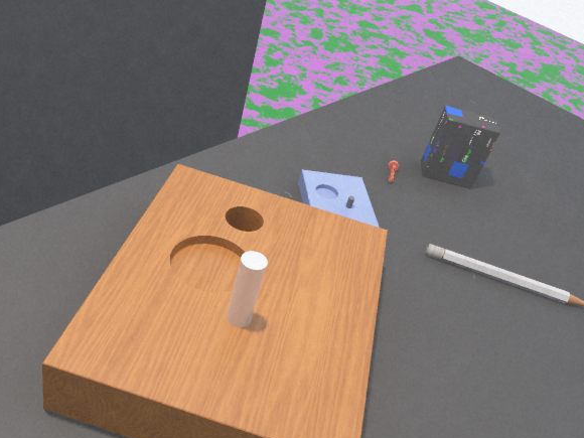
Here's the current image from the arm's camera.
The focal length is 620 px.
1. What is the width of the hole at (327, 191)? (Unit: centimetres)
roughly 1.9 cm
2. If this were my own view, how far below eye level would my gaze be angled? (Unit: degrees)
roughly 37 deg
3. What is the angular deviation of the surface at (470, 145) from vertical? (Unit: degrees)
roughly 0 deg
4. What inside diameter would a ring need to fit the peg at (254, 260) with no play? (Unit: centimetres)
roughly 1.4 cm
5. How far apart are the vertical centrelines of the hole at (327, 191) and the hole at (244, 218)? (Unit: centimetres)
roughly 11.0 cm
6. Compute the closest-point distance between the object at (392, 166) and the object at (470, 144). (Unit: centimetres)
roughly 2.4 cm
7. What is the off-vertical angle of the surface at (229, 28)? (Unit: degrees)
roughly 0 deg
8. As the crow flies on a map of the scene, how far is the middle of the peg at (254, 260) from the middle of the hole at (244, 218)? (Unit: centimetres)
roughly 8.9 cm
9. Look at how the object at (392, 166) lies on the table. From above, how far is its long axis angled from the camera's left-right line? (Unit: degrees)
roughly 77 deg
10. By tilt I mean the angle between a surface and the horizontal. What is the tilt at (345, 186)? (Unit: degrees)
roughly 0 deg
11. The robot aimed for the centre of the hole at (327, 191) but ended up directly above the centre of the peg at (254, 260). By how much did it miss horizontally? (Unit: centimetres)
roughly 18.7 cm
